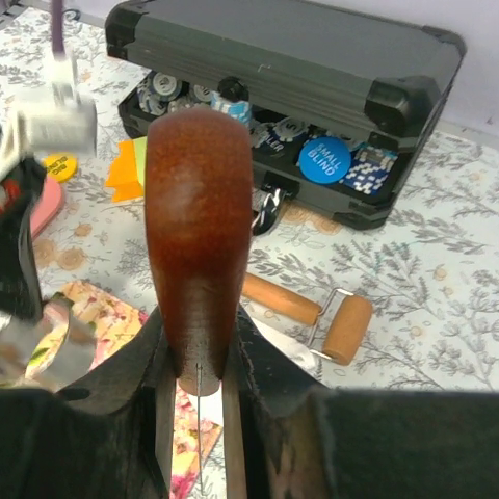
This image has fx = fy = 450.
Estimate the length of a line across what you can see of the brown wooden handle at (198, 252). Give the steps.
Actual size ≈ 1.5 cm
Opposite edges: (148, 252), (247, 252)
Size in the image = 247 − 148 = 99 px
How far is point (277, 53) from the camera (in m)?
0.392
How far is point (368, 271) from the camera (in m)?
0.448
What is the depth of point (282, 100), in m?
0.401
